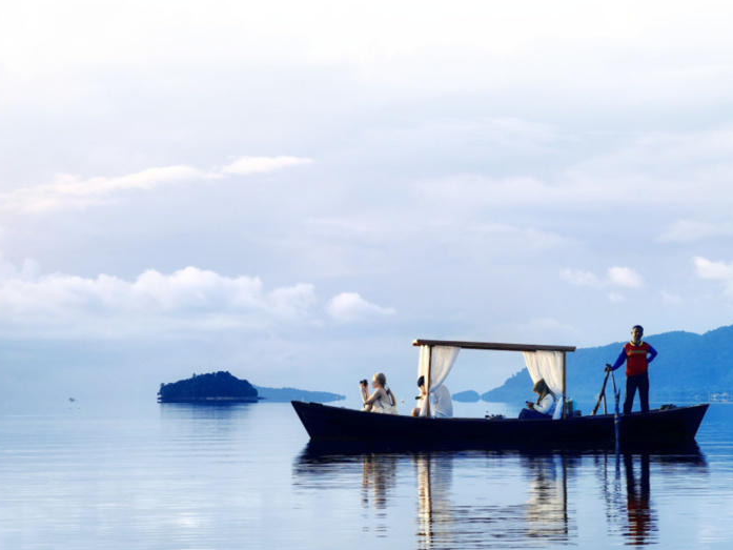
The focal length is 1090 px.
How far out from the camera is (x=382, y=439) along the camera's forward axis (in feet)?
113

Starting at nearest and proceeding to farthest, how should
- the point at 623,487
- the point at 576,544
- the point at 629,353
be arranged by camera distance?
1. the point at 576,544
2. the point at 623,487
3. the point at 629,353

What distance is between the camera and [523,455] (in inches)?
1233

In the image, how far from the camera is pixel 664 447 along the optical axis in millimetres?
34993

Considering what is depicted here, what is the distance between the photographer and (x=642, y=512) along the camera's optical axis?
1760 centimetres

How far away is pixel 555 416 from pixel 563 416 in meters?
0.23

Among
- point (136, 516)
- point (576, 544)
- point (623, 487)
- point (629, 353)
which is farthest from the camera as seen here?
point (629, 353)

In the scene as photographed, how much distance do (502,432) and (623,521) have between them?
16941 millimetres

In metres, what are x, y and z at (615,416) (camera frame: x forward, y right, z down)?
(33.43, 7.67, 4.37)

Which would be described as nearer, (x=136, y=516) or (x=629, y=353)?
(x=136, y=516)

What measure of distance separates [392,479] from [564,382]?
11305mm

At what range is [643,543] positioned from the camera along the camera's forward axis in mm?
14455

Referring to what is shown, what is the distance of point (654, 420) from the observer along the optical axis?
34527 mm

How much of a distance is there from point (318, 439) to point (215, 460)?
13.9 ft

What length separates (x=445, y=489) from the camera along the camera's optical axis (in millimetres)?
21597

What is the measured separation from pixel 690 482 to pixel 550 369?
38.1ft

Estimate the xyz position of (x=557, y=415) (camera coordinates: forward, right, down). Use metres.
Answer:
(34.35, 6.05, 4.46)

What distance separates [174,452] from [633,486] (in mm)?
21832

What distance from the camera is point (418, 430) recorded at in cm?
3386

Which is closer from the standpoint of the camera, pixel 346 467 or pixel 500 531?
pixel 500 531

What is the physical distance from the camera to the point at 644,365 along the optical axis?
3294 centimetres

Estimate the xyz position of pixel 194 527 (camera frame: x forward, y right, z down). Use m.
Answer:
(16.89, -2.69, 3.94)
